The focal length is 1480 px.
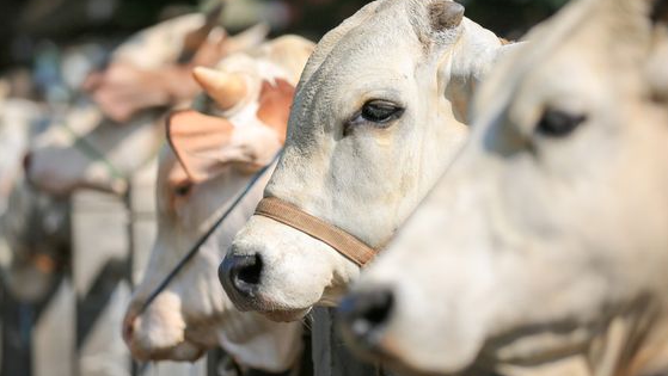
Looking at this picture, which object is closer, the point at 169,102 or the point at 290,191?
the point at 290,191

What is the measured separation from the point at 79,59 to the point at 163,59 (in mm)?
5061

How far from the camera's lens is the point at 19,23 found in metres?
12.9

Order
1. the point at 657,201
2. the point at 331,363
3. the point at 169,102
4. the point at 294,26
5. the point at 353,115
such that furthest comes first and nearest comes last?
the point at 294,26 → the point at 169,102 → the point at 331,363 → the point at 353,115 → the point at 657,201

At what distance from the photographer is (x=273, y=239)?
11.5ft

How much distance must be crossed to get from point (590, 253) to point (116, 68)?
4383 millimetres

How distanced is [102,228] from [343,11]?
183 inches

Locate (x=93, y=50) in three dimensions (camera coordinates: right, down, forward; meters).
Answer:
(-1.90, -1.08, 11.62)

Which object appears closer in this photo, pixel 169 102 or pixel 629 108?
pixel 629 108

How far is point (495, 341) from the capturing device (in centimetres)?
239

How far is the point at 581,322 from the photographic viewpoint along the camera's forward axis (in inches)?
92.5

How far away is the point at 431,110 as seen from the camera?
3.58 meters

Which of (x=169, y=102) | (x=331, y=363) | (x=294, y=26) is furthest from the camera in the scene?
(x=294, y=26)

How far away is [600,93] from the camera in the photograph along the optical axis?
2.33m

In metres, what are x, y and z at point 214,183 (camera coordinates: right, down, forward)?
(-0.38, -0.02, 4.68)

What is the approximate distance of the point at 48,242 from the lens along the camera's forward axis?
25.7 feet

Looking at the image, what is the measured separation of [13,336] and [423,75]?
548 cm

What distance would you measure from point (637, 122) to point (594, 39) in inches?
6.8

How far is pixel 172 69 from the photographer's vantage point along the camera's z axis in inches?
242

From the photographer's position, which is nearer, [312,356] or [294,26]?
[312,356]

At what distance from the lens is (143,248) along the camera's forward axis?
19.4 ft

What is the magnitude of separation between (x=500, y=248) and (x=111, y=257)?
15.2ft

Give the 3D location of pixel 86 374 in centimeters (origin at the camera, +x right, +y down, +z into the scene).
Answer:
(-113, 85, 671)
